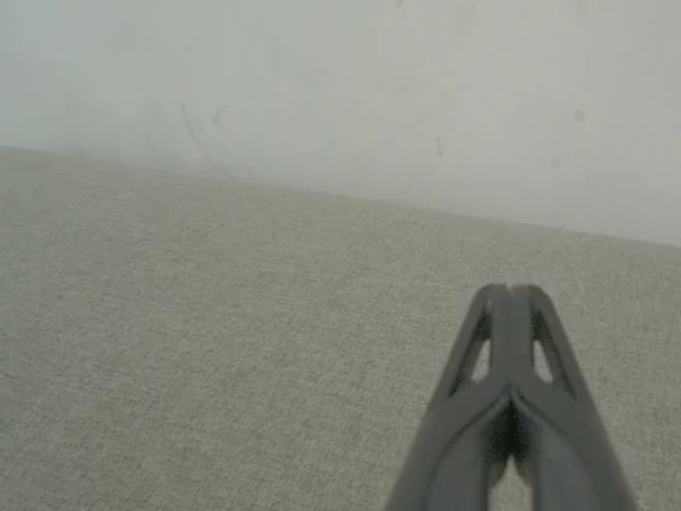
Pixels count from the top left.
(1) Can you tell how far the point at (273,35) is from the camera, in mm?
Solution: 594 millimeters
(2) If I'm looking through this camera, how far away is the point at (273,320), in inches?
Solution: 13.2 inches
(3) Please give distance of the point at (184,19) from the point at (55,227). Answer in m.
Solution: 0.285 meters
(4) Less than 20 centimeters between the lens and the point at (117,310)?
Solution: No
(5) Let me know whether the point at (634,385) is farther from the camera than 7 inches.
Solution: Yes
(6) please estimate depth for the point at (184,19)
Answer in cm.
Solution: 62.6 centimeters
